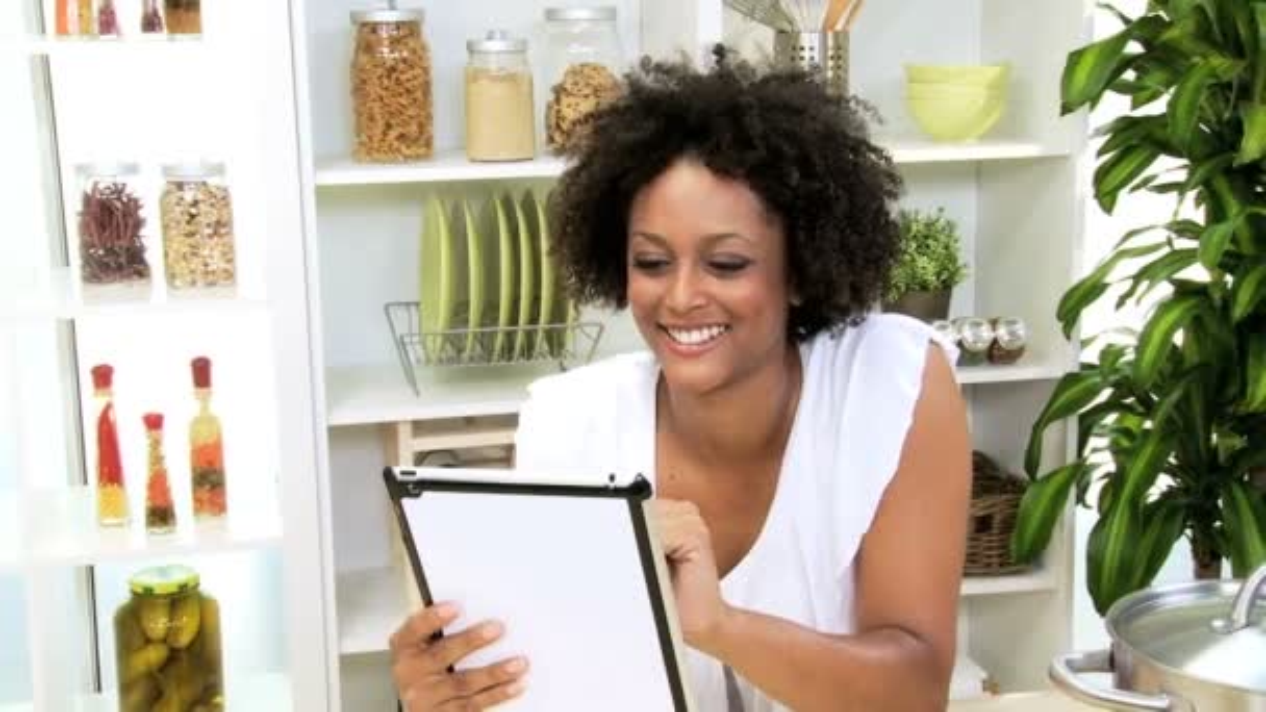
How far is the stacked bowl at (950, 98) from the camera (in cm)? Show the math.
Edge pixels: (904, 99), (1007, 99)
Actual size ≈ 17.2 cm
Apparent size = 1007 - 904 = 103 px
Focal length ≈ 1660 px
Distance from the camera = focal length * actual size / apparent size = 1660 * 17.2 / 103 = 277.2 cm
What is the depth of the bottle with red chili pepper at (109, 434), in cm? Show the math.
Edge pixels: (102, 364), (114, 525)
Actual size ≈ 24.4 cm
Apparent size = sqrt((114 - 102)^2 + (525 - 364)^2) = 161 px
Distance from the camera = focal length * actual size / apparent size = 1660 * 24.4 / 161 = 251.6 cm
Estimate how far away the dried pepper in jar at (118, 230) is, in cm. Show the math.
Edge pixels: (104, 162), (114, 282)
Actual size ≈ 17.6 cm
Apparent size = sqrt((114 - 104)^2 + (282 - 162)^2) = 120 px
Distance from the camera = focal length * actual size / apparent size = 1660 * 17.6 / 120 = 243.5 cm
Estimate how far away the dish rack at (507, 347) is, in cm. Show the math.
Edge pixels: (389, 331), (604, 331)
Actual size ≈ 34.8 cm
Apparent size = 604 - 389 = 215 px
Distance from the camera = focal length * actual size / apparent size = 1660 * 34.8 / 215 = 268.7 cm
